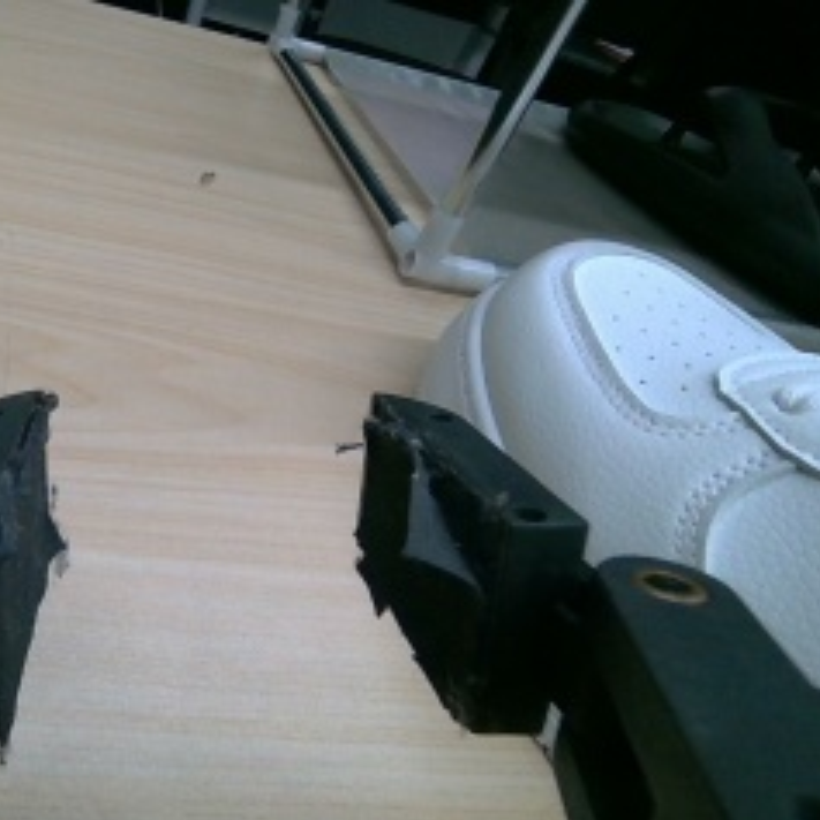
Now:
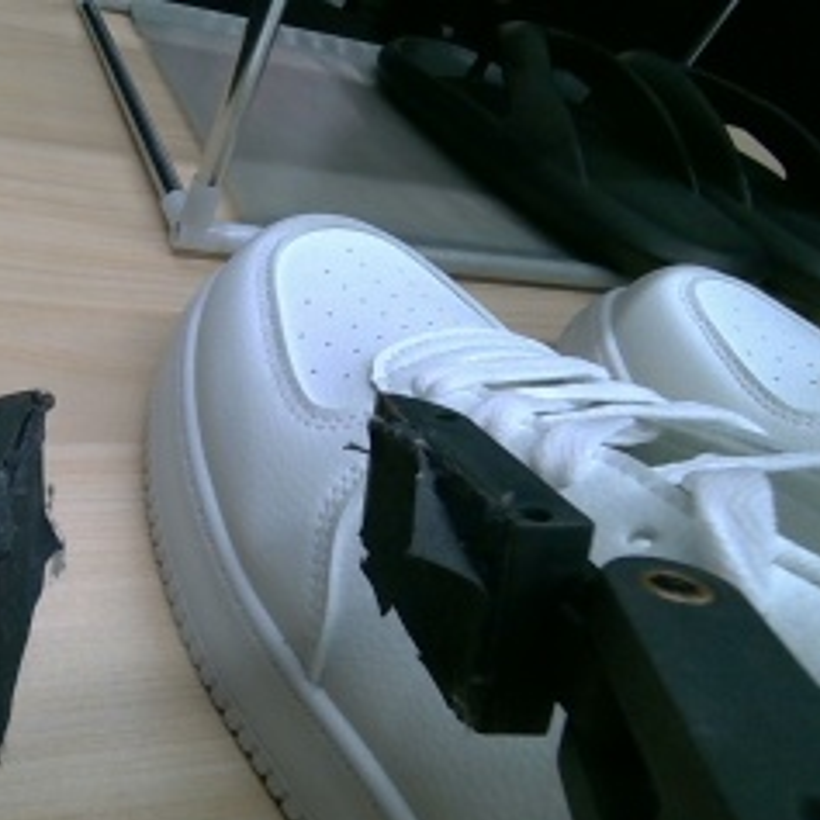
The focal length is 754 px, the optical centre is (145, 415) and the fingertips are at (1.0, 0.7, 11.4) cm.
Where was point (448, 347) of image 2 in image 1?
[792, 367]
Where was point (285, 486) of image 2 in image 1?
[629, 489]
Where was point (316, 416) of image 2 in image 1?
[658, 424]
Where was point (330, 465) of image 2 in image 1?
[686, 471]
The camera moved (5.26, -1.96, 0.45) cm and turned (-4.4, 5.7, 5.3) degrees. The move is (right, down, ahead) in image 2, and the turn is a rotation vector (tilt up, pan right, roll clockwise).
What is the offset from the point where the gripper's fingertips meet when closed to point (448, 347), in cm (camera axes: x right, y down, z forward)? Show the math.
Match in image 1: (792, 367)
Lens distortion: small
Corrected for the turn = (792, 367) rotated by (4.4, -5.7, -5.3) degrees = (668, 262)
Disparity in x = 668 - 448 = 220 px
Pixels from centre = 668 - 145 = 523 px
Depth = (focal length * move right - pixels from centre * move ahead) / disparity = (754 * 5.26 - 523 * 0.45) / 220 = (3966.04 - 235.35) / 220 = 3730.69 / 220 = 17.0 cm
Right of the camera = (x - centre x) * depth / focal length = (448 - 145) * 17.0 / 754 = 6.8 cm
Down from the camera = (y - centre y) * depth / focal length = (347 - 415) * 17.0 / 754 = -1.5 cm
From the fingertips = (right, down, depth) - fingertips = (6.8, -1.5, 17.0) - (1.0, 0.7, 11.4) = (5.8, -2.2, 5.6) cm
Between the fingers? no
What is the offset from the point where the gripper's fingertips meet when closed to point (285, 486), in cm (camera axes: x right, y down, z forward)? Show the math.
Match in image 1: (629, 489)
Lens distortion: small
Corrected for the turn = (629, 489) rotated by (4.4, -5.7, -5.3) degrees = (530, 389)
Disparity in x = 530 - 285 = 245 px
Pixels from centre = 530 - 145 = 385 px
Depth = (focal length * move right - pixels from centre * move ahead) / disparity = (754 * 5.26 - 385 * 0.45) / 245 = (3966.04 - 173.25) / 245 = 3792.79 / 245 = 15.5 cm
Right of the camera = (x - centre x) * depth / focal length = (285 - 145) * 15.5 / 754 = 2.9 cm
Down from the camera = (y - centre y) * depth / focal length = (486 - 415) * 15.5 / 754 = 1.5 cm
From the fingertips = (right, down, depth) - fingertips = (2.9, 1.5, 15.5) - (1.0, 0.7, 11.4) = (1.9, 0.8, 4.1) cm
Between the fingers? no
